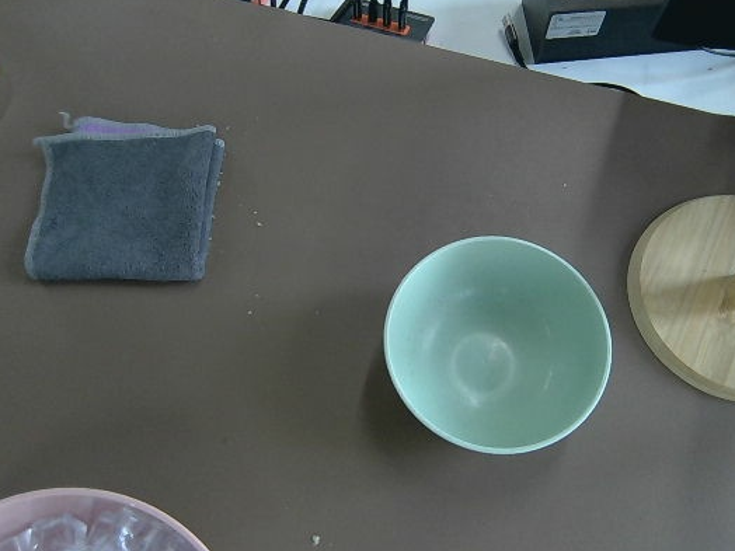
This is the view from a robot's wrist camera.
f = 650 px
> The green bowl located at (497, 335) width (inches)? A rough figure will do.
~5 inches
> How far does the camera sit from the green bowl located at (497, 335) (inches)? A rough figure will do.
~17 inches
